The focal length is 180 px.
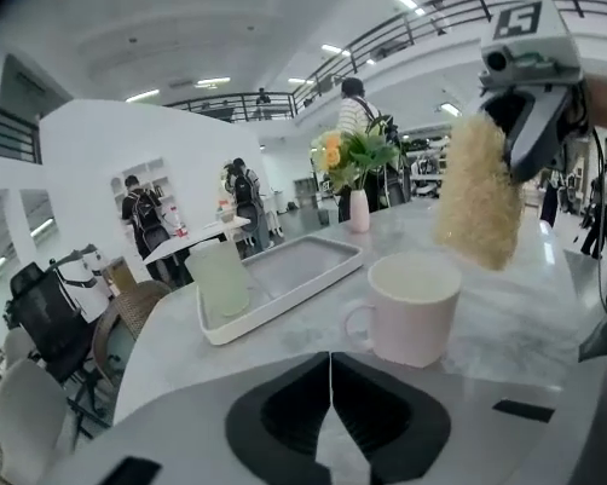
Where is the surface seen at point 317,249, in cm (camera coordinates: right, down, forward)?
(3.5, 1.8, 46.6)

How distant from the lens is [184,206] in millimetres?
2840

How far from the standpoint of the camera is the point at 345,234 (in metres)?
0.559

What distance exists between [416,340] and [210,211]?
3.546 m

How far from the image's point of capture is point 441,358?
0.133 meters

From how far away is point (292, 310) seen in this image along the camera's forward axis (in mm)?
275

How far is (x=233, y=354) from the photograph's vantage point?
20.9 centimetres

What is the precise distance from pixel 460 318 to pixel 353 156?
412 millimetres

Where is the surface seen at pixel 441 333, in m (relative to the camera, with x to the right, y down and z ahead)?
(0.116, 0.075, 0.116)

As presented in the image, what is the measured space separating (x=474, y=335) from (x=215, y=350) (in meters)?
0.337

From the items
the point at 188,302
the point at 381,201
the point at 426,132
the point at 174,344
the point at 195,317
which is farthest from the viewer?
the point at 426,132

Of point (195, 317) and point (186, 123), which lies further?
point (186, 123)

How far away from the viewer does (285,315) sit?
267 mm

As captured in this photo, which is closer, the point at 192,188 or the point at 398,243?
the point at 398,243

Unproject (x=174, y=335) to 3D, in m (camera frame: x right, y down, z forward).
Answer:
(-0.230, 0.154, 0.265)

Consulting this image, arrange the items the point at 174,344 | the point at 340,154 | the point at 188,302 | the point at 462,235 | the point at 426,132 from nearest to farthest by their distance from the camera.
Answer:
the point at 462,235 → the point at 174,344 → the point at 188,302 → the point at 340,154 → the point at 426,132

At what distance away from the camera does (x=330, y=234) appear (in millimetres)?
588

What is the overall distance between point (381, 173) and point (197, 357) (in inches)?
48.89

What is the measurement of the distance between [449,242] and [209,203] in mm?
3559

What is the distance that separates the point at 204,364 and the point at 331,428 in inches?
7.12

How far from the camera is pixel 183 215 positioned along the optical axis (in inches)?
111.54

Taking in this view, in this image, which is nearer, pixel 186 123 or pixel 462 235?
pixel 462 235

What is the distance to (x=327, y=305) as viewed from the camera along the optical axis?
0.878 feet
